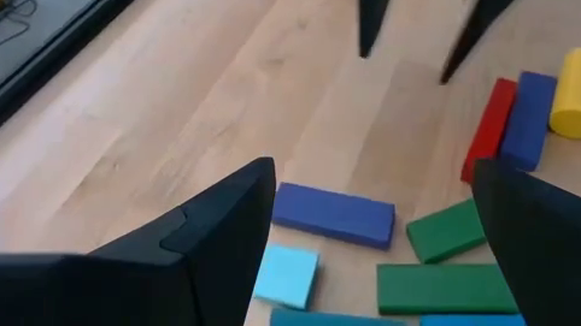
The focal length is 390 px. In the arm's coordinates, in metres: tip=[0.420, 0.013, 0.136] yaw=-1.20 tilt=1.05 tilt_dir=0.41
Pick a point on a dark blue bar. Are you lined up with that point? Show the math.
Dark blue bar: pixel (333, 211)
Where the gripper would land if lowered vertically: (373, 303)
Error right in the picture ≈ -0.021 m
Error up in the picture ≈ 0.053 m
Picture right, in the arm's axes = (cos(yaw), sin(yaw)) = (cos(-1.20), sin(-1.20)) = (0.362, -0.932)
Picture up, in the arm's axes = (-sin(yaw), cos(yaw)) = (0.932, 0.362)
Move = error right × picture right + error up × picture up = -0.021 × (0.362, -0.932) + 0.053 × (0.932, 0.362) = (0.042, 0.039) m
Goal = tip + move = (0.420, 0.013) + (0.042, 0.039) = (0.462, 0.052) m
Distance to move = √(0.042² + 0.039²) = 0.057 m
Lined up (within 0.02 m)? 0.057 ≥ 0.02, so no
